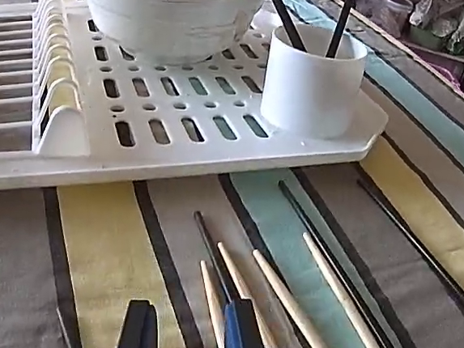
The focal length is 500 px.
Suppose a camera move to centre the white holder cup is too small. Which side of centre will the white holder cup still be on, left or right?
A: left
B: right
B
After exchanging the two side halves of this picture, would the left half contain the white holder cup?
A: no
B: yes
B
